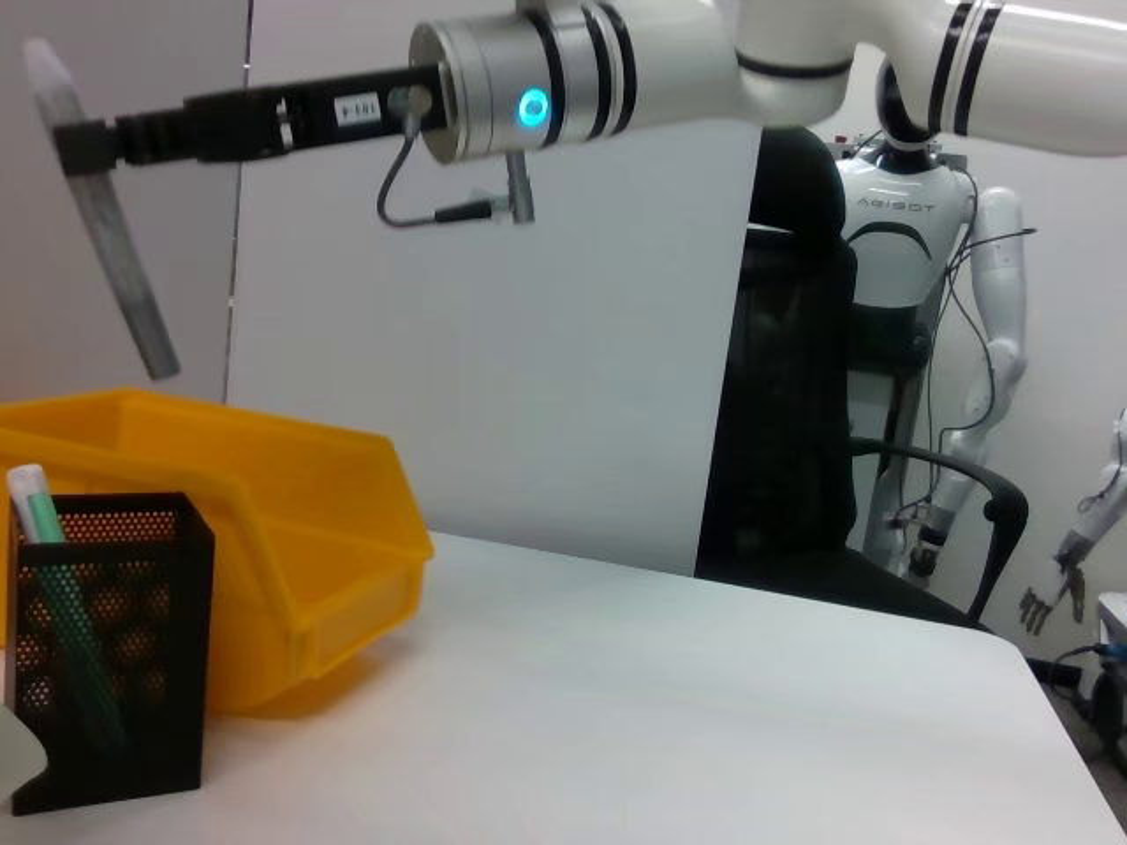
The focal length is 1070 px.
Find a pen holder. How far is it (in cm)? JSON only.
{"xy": [106, 653], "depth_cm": 42.0}
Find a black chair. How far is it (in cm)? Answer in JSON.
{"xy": [793, 425], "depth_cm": 198.8}
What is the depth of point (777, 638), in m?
0.711
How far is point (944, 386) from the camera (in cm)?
245.0
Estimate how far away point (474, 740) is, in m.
0.519
